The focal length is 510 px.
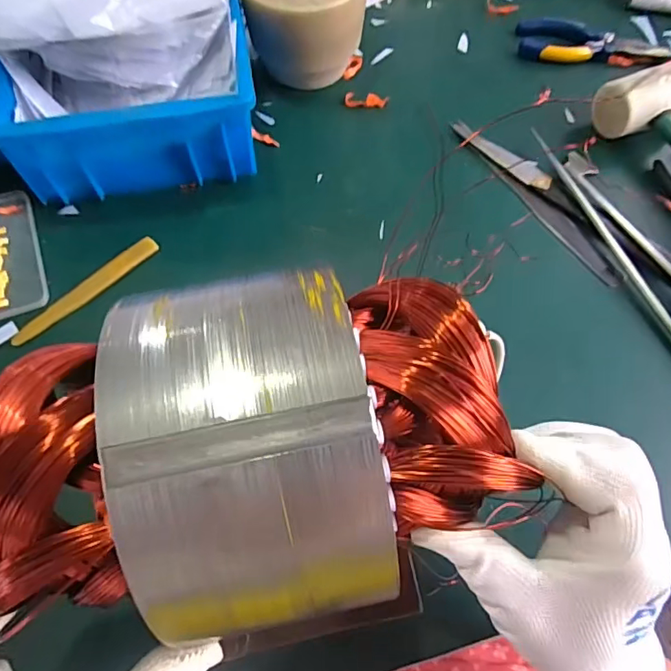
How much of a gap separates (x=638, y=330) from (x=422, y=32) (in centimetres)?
37.4

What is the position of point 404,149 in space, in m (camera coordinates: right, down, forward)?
(0.063, -0.167, 0.469)

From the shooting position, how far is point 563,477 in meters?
0.19

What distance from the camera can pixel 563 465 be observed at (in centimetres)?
19.0

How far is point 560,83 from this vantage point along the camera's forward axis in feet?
1.67

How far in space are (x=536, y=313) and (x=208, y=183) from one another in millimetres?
299

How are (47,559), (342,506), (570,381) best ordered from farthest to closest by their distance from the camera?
(570,381) → (47,559) → (342,506)

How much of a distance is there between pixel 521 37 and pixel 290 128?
264mm

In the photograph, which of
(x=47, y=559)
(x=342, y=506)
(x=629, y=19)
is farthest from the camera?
(x=629, y=19)

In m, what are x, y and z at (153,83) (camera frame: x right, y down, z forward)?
(-0.145, -0.200, 0.415)

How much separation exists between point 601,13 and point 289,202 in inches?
16.01

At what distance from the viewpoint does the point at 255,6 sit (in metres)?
0.44

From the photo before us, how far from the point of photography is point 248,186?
1.496ft

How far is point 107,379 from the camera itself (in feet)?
0.55

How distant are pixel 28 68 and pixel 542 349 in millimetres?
476

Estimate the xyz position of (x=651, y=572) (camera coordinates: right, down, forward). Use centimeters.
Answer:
(11.8, 8.9, 18.4)

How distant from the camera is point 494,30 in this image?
543 millimetres

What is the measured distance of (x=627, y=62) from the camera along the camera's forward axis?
514 millimetres

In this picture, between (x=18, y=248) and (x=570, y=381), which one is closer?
(x=570, y=381)

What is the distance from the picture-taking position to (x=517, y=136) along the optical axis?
47.8 cm

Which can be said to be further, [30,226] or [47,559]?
[30,226]

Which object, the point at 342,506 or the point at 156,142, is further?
the point at 156,142

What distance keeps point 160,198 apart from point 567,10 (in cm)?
47.0
